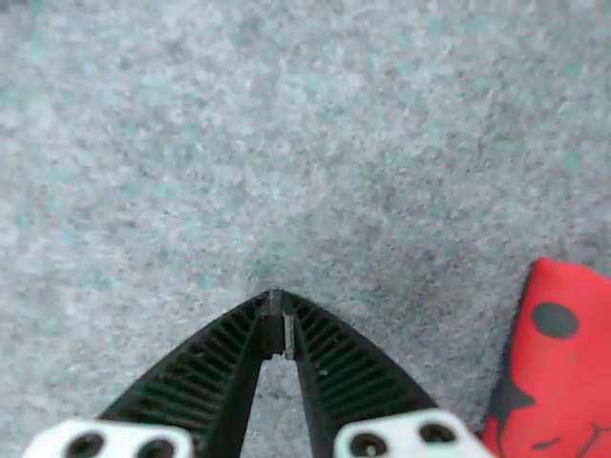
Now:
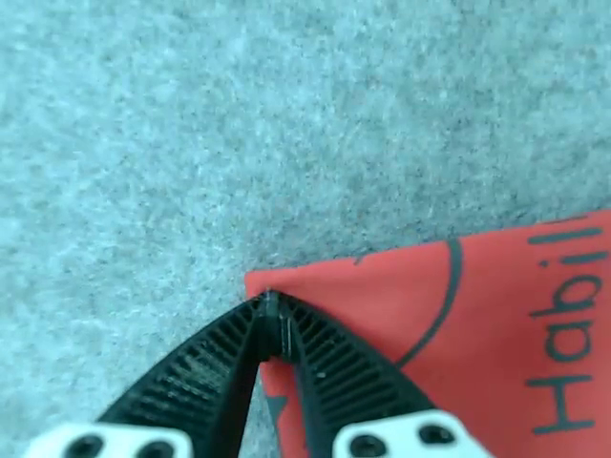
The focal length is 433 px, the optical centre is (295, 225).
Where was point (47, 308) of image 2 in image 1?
[333, 181]
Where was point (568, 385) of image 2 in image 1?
out of view
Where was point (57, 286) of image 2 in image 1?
[355, 164]
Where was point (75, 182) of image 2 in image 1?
[432, 63]
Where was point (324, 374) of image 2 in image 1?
on the gripper
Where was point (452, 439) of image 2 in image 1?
on the gripper
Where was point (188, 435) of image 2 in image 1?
on the gripper
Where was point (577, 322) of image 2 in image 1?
out of view
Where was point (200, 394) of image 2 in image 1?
on the gripper
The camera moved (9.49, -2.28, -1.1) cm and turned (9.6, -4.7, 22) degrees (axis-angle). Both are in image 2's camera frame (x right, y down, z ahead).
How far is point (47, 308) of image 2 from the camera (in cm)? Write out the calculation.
Match in image 1: (333, 181)
Lens distortion: small
Without the rotation = (333, 181) rotated by (-9.6, 4.7, -22) degrees = (362, 234)
Disparity in x = 362 - 47 = 315 px
Pixels from centre = 362 - 295 = 67 px
Depth = (focal length · move right - pixels from centre · move ahead) / disparity = (433 · 9.49 - 67 · (-1.1)) / 315 = (4109.17 - (-73.7)) / 315 = 4182.87 / 315 = 13.3 cm
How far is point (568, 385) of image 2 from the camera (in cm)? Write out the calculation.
Match in image 1: out of view, so can't triangulate
Estimated depth ≈ 12.0 cm
